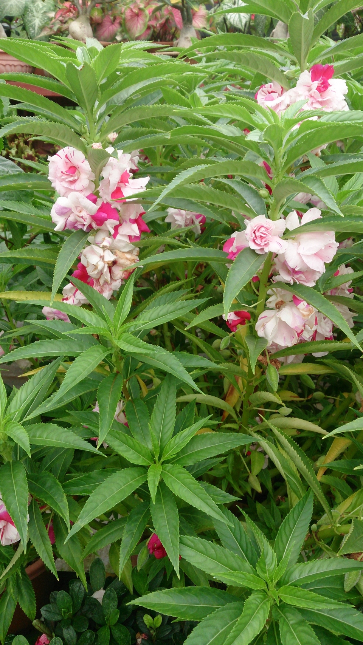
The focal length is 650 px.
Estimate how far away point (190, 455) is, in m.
0.609
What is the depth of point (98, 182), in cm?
69.0
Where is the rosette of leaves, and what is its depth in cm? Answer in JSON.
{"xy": [161, 471], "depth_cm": 58.7}
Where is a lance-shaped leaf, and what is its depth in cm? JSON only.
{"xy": [185, 601], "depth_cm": 56.2}
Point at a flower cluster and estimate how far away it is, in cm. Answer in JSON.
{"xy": [97, 218], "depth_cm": 67.2}
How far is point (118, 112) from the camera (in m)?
0.714
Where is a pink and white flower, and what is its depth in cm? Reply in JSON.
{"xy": [307, 248], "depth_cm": 58.6}
